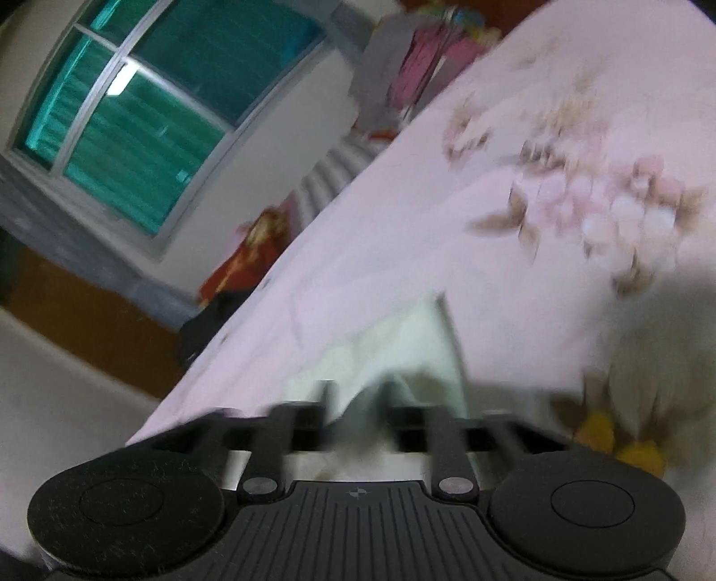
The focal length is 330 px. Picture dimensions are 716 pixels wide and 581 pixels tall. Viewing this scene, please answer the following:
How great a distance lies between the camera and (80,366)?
189.4cm

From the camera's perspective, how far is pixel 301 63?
130.8cm

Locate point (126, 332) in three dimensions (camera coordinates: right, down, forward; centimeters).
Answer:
(-156.1, 15.9, 185.3)

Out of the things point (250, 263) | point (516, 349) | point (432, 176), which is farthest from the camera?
point (250, 263)

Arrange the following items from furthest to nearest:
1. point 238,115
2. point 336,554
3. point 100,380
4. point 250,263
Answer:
point 100,380 > point 238,115 > point 250,263 > point 336,554

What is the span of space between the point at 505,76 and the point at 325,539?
1.282 feet

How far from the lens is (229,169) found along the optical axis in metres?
1.547

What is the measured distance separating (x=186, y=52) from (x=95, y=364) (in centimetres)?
220.9

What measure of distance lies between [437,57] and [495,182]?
0.977 metres

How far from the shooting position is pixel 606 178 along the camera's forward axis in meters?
0.143

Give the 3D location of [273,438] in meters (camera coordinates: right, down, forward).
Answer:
(-0.021, 0.032, 0.076)

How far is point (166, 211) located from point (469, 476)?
6.544 feet

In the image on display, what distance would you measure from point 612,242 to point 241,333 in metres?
0.391

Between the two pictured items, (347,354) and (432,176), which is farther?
(432,176)

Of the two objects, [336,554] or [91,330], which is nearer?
[336,554]

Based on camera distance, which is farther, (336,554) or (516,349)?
(516,349)

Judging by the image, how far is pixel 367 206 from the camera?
1.056ft

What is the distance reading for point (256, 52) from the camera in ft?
4.104

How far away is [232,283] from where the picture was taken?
1164 millimetres

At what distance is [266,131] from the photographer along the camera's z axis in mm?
1477

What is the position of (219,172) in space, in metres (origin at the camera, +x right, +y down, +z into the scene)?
(-0.728, -0.720, 1.544)

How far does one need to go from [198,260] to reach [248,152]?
2.251ft

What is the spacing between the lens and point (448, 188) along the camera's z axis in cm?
24.5
